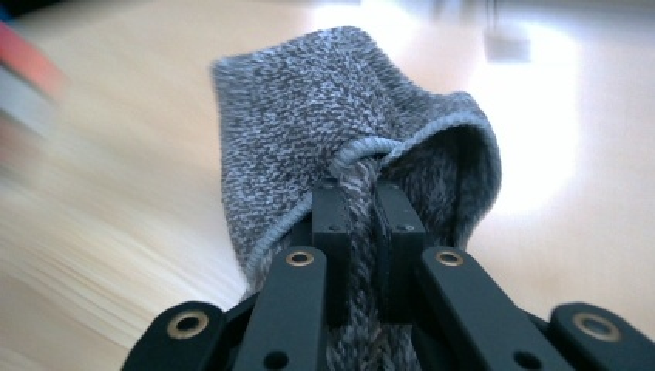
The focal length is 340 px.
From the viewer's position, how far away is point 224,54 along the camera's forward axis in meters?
0.358

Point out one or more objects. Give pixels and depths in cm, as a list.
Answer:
- grey knitted cloth (348, 130): 10.0 cm

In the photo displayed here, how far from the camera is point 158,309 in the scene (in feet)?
0.527

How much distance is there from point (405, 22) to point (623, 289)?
0.346m

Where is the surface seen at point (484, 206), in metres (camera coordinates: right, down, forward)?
(0.056, 0.008, 0.119)

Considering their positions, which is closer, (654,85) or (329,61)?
(329,61)

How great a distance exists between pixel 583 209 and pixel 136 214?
26.4 cm

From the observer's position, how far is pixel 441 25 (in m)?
0.387

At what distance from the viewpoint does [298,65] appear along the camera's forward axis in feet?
0.414

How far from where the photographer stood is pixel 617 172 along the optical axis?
21.1cm

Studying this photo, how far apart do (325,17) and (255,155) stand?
1.178 ft

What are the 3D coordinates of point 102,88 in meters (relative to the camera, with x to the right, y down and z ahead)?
(-0.214, -0.092, 0.318)

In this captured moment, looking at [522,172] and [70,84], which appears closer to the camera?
[522,172]

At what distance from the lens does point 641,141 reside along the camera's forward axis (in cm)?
23.1

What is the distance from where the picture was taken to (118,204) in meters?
0.211

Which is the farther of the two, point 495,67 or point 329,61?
point 495,67

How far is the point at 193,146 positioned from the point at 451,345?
23.5 cm

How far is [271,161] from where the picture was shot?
0.374 feet
